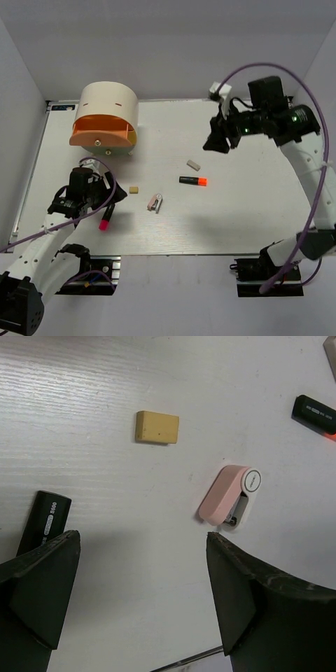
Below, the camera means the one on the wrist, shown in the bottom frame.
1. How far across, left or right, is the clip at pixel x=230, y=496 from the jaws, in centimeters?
Estimate: 7.7 centimetres to the right.
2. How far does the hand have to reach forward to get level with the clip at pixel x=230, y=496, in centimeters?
8.5 centimetres along the approach axis.
